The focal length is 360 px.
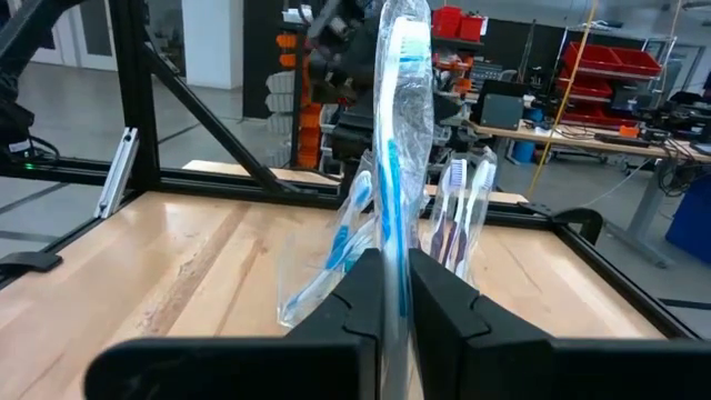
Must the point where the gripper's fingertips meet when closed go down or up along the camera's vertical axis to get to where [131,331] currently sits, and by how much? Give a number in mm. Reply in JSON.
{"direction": "down", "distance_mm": 103}

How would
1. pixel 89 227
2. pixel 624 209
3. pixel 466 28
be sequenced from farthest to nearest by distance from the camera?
1. pixel 624 209
2. pixel 466 28
3. pixel 89 227

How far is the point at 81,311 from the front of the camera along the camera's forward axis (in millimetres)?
341

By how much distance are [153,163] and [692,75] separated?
20.190ft

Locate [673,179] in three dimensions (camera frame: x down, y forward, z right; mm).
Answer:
(-147, 2433, 2190)

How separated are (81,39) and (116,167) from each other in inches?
211.19

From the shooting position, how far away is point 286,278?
428 mm

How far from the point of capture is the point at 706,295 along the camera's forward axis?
83.68 inches

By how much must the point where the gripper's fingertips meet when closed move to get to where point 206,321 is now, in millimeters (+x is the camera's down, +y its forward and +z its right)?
(101, 239, -160)

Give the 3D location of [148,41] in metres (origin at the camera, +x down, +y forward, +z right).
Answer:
(-0.235, 0.520, -0.310)

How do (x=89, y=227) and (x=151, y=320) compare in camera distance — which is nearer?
(x=151, y=320)

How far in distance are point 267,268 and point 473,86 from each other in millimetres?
2093

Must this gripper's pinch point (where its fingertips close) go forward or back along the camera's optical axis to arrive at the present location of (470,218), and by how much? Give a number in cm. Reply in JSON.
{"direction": "forward", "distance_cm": 24.6}

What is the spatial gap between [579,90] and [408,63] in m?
4.832

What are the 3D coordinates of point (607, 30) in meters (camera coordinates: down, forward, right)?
(-2.018, 4.166, 2.958)

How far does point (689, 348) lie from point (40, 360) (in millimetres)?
405

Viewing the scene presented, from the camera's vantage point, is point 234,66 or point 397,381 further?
point 234,66

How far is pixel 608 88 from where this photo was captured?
13.533ft

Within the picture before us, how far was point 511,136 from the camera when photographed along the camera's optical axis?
6.854 feet

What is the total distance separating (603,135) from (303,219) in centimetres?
244.2

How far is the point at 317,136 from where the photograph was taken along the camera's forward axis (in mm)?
2607

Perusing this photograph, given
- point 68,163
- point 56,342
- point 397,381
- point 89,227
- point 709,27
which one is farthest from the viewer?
point 709,27

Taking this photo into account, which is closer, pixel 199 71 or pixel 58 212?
pixel 58 212

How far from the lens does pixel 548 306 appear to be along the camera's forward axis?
17.13 inches

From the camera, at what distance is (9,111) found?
561mm

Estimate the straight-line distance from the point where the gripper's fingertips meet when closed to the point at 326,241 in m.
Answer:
0.415

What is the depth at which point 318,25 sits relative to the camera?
0.313 meters
